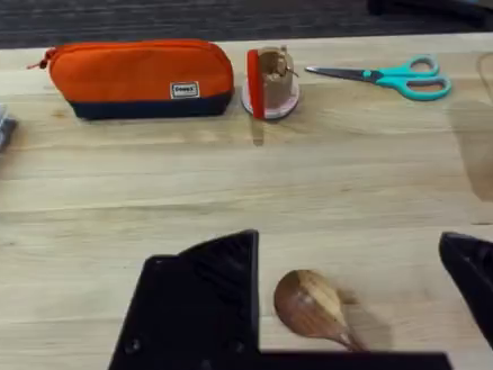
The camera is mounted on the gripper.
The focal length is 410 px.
How long is the orange pencil case located at (141, 77) in actual size (cm)? Leave out the unit. (Use can't see it if it's out of view.)
23.2
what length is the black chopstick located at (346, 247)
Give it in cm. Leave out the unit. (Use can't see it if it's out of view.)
can't see it
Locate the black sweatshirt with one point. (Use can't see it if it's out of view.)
can't see it
